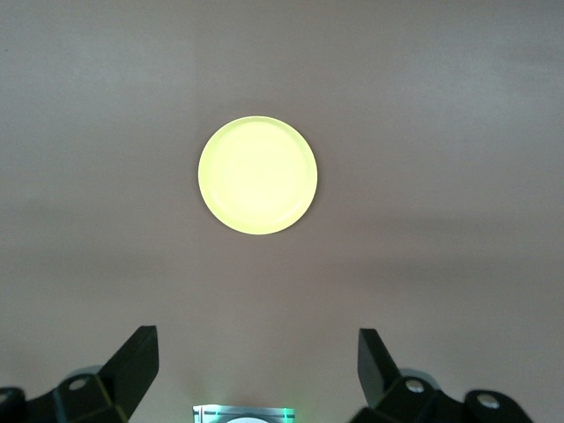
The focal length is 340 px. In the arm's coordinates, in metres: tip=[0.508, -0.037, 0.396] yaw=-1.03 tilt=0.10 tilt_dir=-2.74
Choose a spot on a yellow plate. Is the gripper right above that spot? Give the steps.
Yellow plate: pixel (257, 169)
Going straight down, the gripper lands at: (278, 198)
Gap right in the picture ≈ -0.031 m
Gap up in the picture ≈ 0.047 m
Picture right, in the arm's axes = (cos(yaw), sin(yaw)) = (cos(-1.03), sin(-1.03)) = (0.515, -0.857)
Picture up, in the arm's axes = (-sin(yaw), cos(yaw)) = (0.857, 0.515)
Move = gap right * picture right + gap up * picture up = -0.031 * (0.515, -0.857) + 0.047 * (0.857, 0.515) = (0.024, 0.051) m
New position = tip + move = (0.508, -0.037) + (0.024, 0.051) = (0.532, 0.014) m
Distance to move = sqrt(0.024^2 + 0.051^2) = 0.056 m
Lined up (within 0.02 m)? 0.056 >= 0.02, so no
